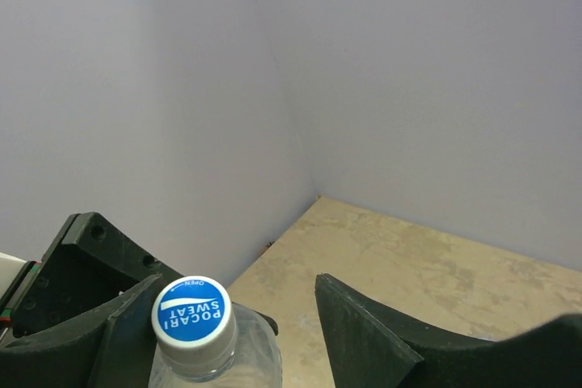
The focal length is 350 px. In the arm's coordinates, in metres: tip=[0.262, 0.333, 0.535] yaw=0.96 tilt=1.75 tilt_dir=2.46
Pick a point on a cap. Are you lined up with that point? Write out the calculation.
Cap: at (191, 317)
Going straight down, the gripper lands at: (272, 344)
Offset right in the image ~ -0.013 m
Offset up in the image ~ -0.023 m (measured in the arm's xy plane; from this camera angle, the point appears above the landing spot)
Image right, in the arm's axes = (cos(yaw), sin(yaw)) = (cos(0.96), sin(0.96)) = (0.574, 0.819)
Image up, in the arm's axes = (-sin(yaw), cos(yaw)) = (-0.819, 0.574)
Move = offset right * image right + offset up * image up = -0.013 * (0.574, 0.819) + (-0.023) * (-0.819, 0.574) = (0.011, -0.024) m
Goal = tip + move = (0.262, 0.333) + (0.011, -0.024) = (0.273, 0.309) m
Length of the move = sqrt(0.011**2 + (-0.024)**2) = 0.026 m
Lined up (within 0.02 m)? 0.026 >= 0.02, so no
